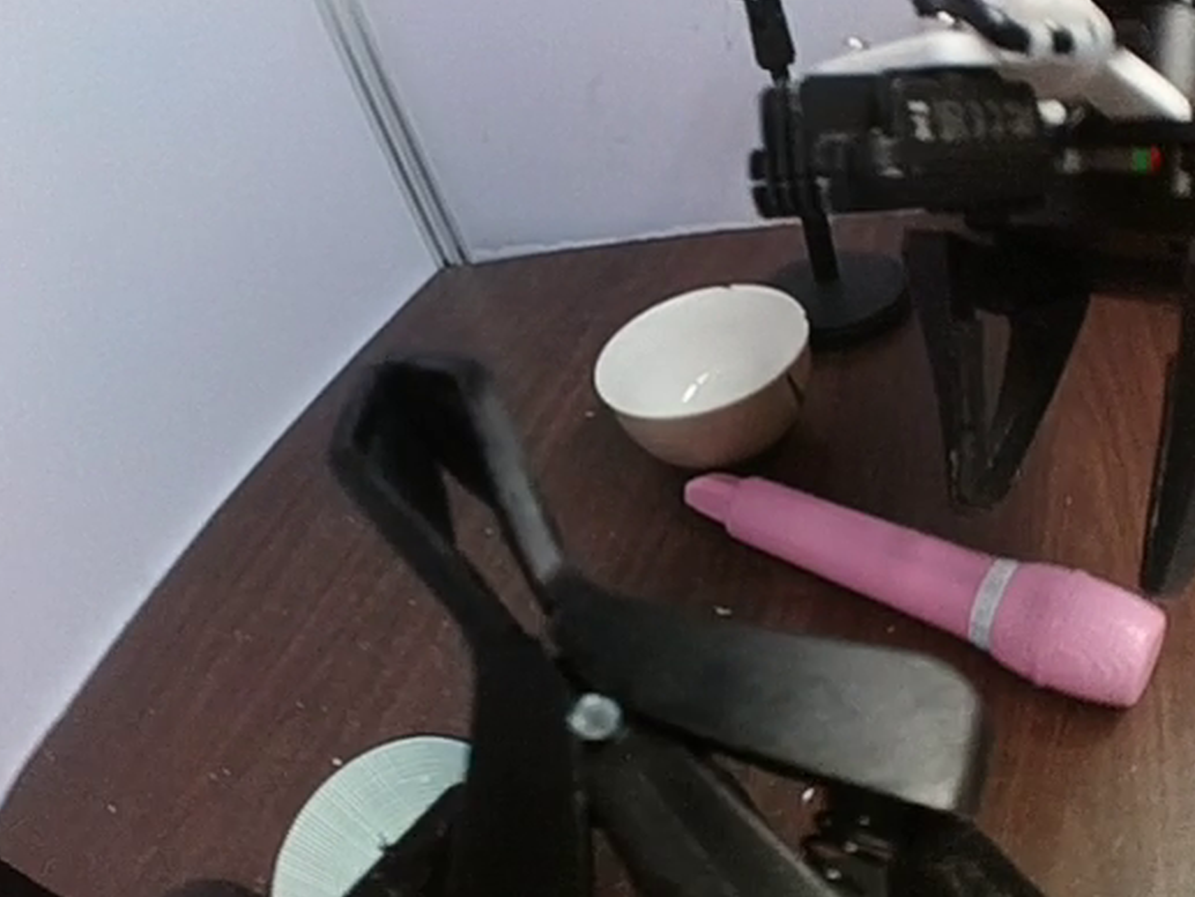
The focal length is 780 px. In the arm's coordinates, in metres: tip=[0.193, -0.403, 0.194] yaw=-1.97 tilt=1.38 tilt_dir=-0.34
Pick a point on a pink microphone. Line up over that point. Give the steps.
Pink microphone: pixel (1069, 632)
Spot straight below the gripper: (693, 828)
Gap right in the image ≈ 0.096 m
Gap up in the image ≈ 0.111 m
Image right, in the arm's axes = (cos(yaw), sin(yaw)) = (cos(-1.97), sin(-1.97)) = (-0.389, -0.921)
Image up, in the arm's axes = (-sin(yaw), cos(yaw)) = (0.921, -0.389)
Move = gap right · image right + gap up · image up = 0.096 · (-0.389, -0.921) + 0.111 · (0.921, -0.389) = (0.065, -0.132) m
Goal = tip + move = (0.193, -0.403) + (0.065, -0.132) = (0.258, -0.535) m
Length of the move = √(0.065² + (-0.132)²) = 0.147 m
Lined up before the move (within 0.02 m)? 0.147 ≥ 0.02, so no
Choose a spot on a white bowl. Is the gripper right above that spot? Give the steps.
White bowl: pixel (703, 377)
Spot straight below the gripper: (693, 828)
Gap right in the image ≈ -0.034 m
Gap up in the image ≈ 0.336 m
Image right, in the arm's axes = (cos(yaw), sin(yaw)) = (cos(-1.97), sin(-1.97)) = (-0.389, -0.921)
Image up, in the arm's axes = (-sin(yaw), cos(yaw)) = (0.921, -0.389)
Move = gap right · image right + gap up · image up = -0.034 · (-0.389, -0.921) + 0.336 · (0.921, -0.389) = (0.323, -0.099) m
Goal = tip + move = (0.193, -0.403) + (0.323, -0.099) = (0.516, -0.502) m
Length of the move = √(0.323² + (-0.099)²) = 0.338 m
Lined up (within 0.02 m)? 0.338 ≥ 0.02, so no
